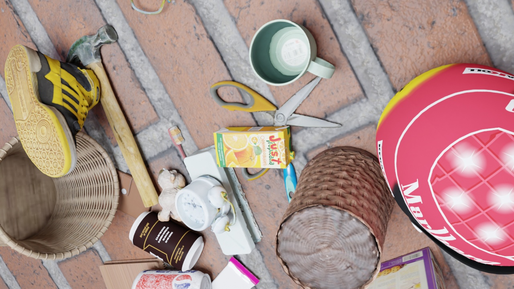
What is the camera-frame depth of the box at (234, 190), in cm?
65.3
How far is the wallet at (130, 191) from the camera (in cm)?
74.2
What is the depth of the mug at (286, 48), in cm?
51.7
